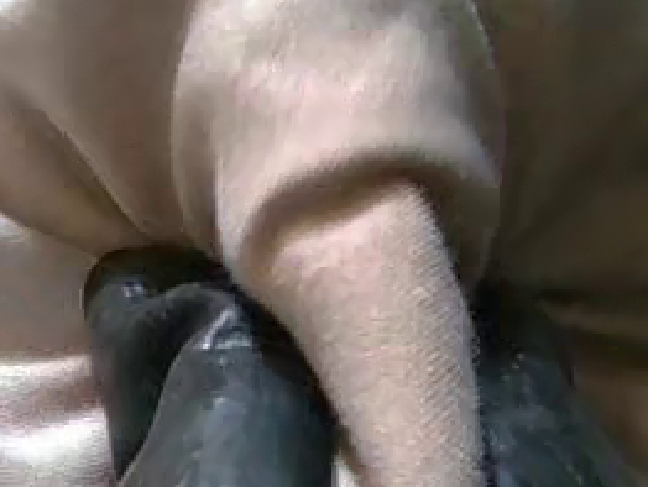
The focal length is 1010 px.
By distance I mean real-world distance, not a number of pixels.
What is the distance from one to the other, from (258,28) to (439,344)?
1.05 inches

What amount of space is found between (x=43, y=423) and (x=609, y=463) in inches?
2.10

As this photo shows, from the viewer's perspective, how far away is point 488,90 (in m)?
0.07

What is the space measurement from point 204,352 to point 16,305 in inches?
1.49

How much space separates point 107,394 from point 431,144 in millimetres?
33

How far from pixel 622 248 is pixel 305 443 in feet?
0.18

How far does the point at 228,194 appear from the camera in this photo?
0.07 metres

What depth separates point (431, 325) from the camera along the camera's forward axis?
0.203 feet

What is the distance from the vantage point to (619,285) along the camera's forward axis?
0.346 feet

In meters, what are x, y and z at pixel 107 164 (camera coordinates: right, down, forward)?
(-0.019, -0.007, 0.085)

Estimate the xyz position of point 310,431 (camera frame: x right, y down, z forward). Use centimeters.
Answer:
(-0.1, 1.2, 6.2)

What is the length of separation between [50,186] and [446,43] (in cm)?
4.6

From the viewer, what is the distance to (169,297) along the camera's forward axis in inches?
2.94

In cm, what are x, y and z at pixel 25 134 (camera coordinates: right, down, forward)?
(-2.9, -1.1, 9.7)

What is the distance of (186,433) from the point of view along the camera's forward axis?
6.1 cm

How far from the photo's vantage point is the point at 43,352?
9.9 centimetres

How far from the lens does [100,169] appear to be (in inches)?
3.40

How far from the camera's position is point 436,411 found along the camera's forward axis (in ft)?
0.20
